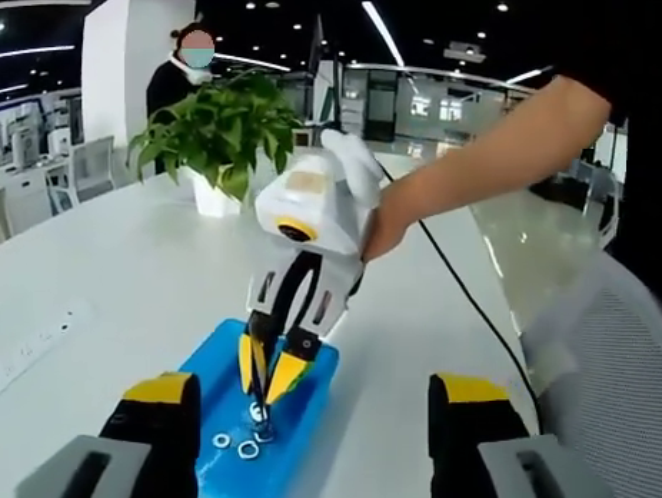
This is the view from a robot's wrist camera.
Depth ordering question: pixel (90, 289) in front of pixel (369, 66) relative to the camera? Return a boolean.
True
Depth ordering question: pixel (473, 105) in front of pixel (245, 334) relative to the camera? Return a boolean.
False
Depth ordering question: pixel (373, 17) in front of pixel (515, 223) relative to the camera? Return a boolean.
False
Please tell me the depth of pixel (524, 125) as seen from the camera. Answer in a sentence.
Its depth is about 21 cm.
